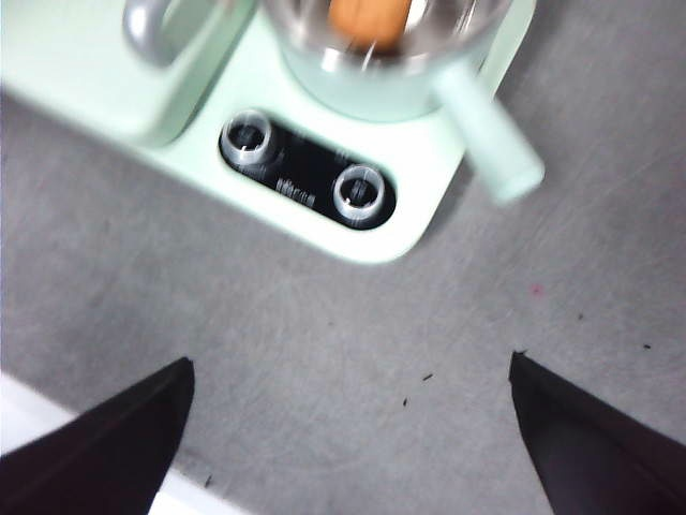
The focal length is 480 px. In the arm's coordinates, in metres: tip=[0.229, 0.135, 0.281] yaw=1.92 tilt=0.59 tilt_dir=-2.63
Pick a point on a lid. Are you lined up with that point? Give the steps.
Lid: at (130, 75)
Going straight down, the gripper lands at: (386, 364)
Offset right in the picture: about -0.165 m
Offset up in the picture: about 0.187 m
Picture right, in the arm's axes = (cos(yaw), sin(yaw)) = (cos(1.92), sin(1.92)) = (-0.342, 0.940)
Picture up, in the arm's axes = (-sin(yaw), cos(yaw)) = (-0.940, -0.342)
Move = offset right * picture right + offset up * picture up = -0.165 * (-0.342, 0.940) + 0.187 * (-0.940, -0.342) = (-0.119, -0.219) m
Goal = tip + move = (0.229, 0.135) + (-0.119, -0.219) = (0.110, -0.084) m
Length of the move = sqrt((-0.119)^2 + (-0.219)^2) = 0.249 m
Lined up (within 0.02 m)? 0.249 >= 0.02, so no
